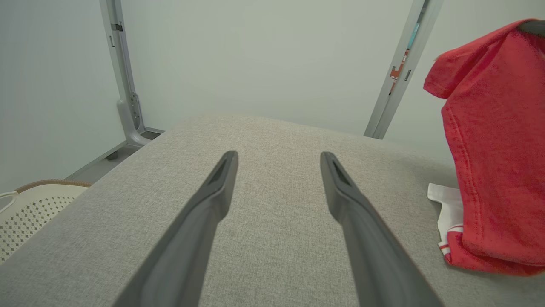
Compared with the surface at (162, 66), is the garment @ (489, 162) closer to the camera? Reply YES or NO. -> YES
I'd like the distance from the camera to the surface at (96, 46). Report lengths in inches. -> 24.5
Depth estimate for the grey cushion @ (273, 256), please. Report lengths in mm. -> 208
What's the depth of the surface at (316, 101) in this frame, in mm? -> 757
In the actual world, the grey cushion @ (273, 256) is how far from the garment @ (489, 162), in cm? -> 26.6
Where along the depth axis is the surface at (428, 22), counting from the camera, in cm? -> 58.9
